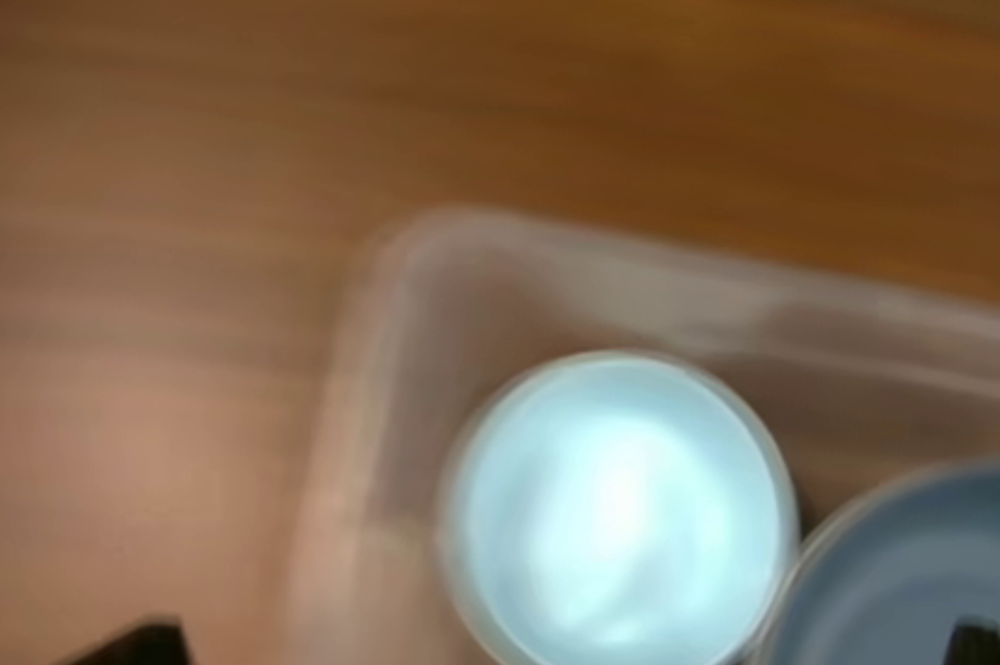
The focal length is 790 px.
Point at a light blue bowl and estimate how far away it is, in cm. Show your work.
Location: (620, 532)
Opposite edges: (458, 454), (772, 600)
Apparent size = √((772 - 458)² + (600 - 454)²) = 346 px
Actual size ≈ 12.7 cm
Depth = focal length × actual size / apparent size = 790 × 12.7 / 346 = 29.0 cm
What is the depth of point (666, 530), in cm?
32.1
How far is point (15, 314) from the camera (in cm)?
35.0
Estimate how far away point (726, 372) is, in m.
0.30
